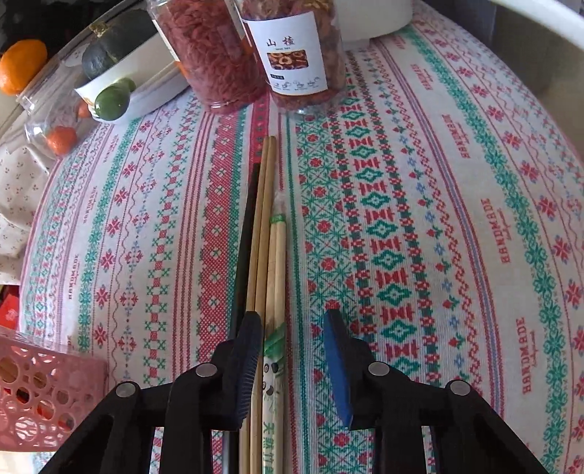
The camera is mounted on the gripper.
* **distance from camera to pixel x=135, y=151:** 8.5 in.
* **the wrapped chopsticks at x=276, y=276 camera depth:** 5.4 in.
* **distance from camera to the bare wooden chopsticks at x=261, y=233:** 5.9 in.
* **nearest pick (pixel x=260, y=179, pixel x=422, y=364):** Pixel x=422, y=364.
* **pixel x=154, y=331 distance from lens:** 5.6 in.
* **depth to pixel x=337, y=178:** 6.1 in.
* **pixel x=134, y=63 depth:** 6.6 in.
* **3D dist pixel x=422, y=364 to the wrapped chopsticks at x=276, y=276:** 3.4 in.
